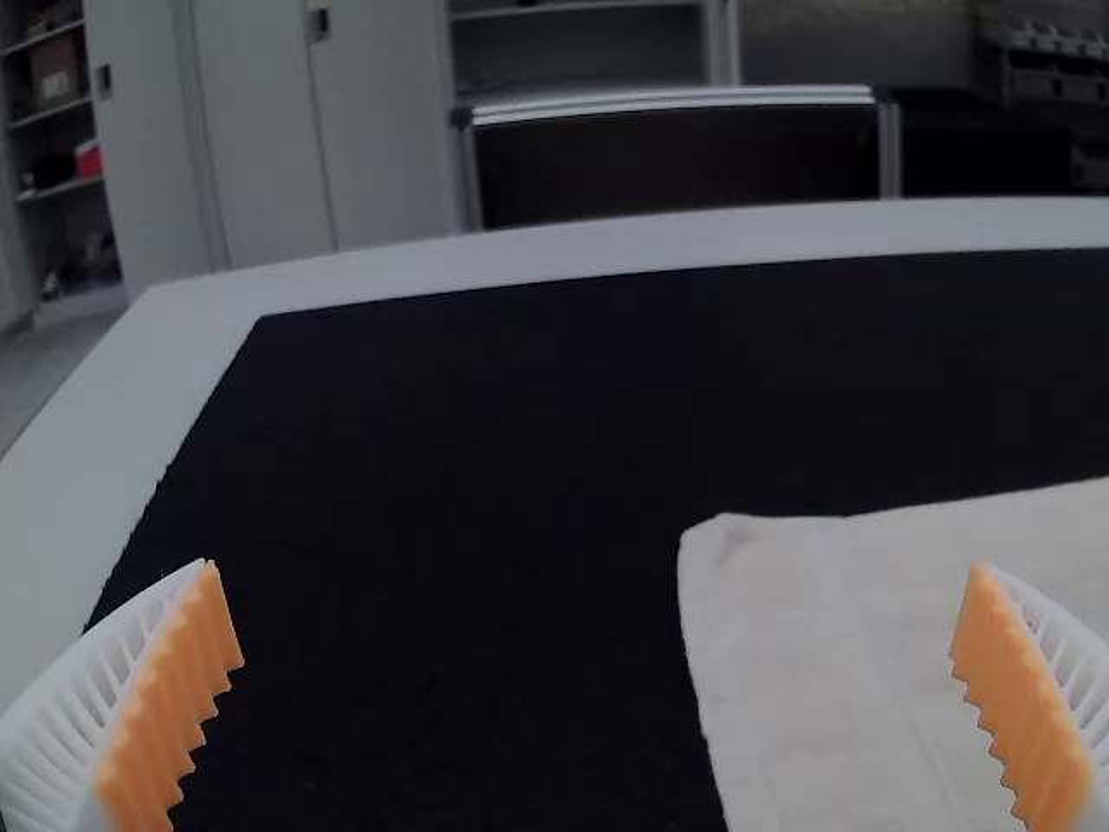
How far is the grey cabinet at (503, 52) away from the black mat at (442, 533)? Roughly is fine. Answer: 352 centimeters
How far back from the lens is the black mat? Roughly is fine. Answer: 51 centimeters
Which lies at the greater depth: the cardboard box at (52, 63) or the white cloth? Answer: the cardboard box
